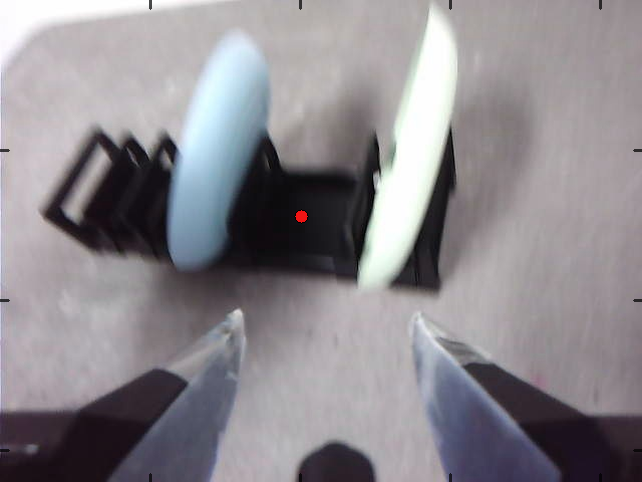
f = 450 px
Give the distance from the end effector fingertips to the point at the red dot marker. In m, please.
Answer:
Distance is 0.339m.
